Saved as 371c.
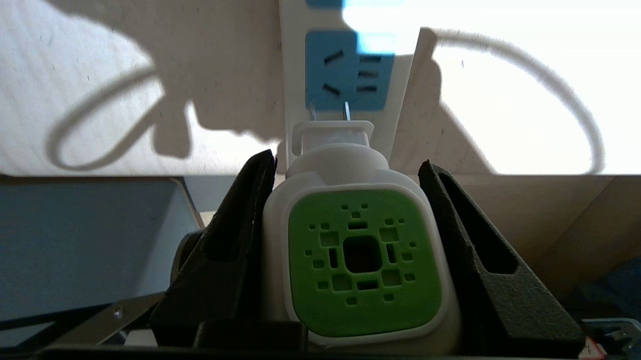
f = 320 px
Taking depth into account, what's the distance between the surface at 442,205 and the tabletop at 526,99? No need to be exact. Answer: 0.12 m
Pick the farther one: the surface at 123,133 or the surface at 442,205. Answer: The surface at 123,133
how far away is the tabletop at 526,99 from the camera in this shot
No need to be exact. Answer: 0.17 m
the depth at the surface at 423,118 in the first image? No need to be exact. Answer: 0.18 m
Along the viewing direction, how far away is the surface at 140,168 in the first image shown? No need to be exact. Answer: 0.19 m
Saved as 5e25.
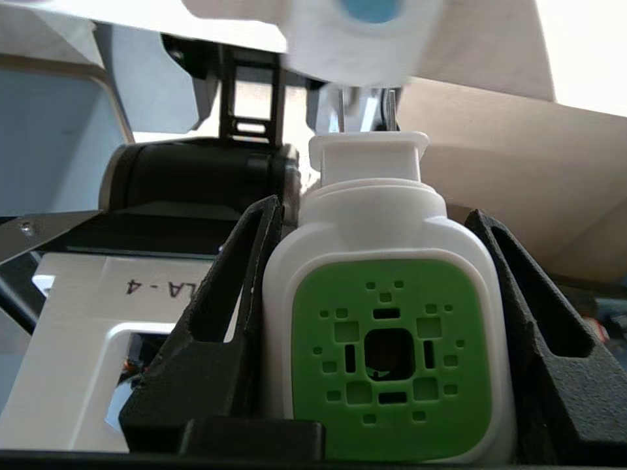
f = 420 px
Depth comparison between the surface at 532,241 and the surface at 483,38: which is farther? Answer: The surface at 532,241
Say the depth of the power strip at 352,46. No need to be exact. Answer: 0.14 m
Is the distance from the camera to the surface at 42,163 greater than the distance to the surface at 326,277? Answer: Yes
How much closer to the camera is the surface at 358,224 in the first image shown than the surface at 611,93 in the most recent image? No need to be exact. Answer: 0.12 m
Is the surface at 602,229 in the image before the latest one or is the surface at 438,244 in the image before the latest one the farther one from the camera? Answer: The surface at 602,229 in the image before the latest one
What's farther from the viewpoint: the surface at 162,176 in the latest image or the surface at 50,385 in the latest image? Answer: The surface at 162,176 in the latest image
